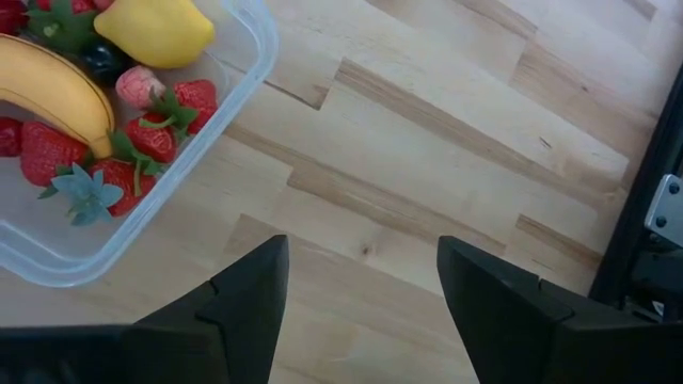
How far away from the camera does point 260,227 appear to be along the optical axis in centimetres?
24.3

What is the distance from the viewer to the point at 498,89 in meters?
0.277

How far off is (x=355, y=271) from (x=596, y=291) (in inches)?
8.55

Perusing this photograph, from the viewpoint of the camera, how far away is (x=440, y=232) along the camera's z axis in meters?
0.272

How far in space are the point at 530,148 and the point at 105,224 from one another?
1.051 feet

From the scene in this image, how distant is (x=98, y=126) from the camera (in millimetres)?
195

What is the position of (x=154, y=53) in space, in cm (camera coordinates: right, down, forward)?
(-10.6, -7.9, 19.6)

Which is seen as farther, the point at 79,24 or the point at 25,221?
the point at 25,221

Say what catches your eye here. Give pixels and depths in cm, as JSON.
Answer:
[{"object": "yellow banana", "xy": [54, 91], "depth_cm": 18.3}, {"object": "lemon", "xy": [156, 30], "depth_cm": 19.0}]

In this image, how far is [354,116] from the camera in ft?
0.833

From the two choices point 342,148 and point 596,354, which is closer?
point 596,354

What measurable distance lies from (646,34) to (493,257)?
0.352 metres

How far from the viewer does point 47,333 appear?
0.110 feet

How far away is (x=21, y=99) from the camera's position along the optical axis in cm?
18.1

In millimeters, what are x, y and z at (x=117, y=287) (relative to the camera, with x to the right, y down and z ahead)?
(-146, 62, 225)

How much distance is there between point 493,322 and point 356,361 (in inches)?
8.29

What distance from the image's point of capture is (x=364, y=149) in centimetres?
25.6

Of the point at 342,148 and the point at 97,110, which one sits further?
the point at 342,148
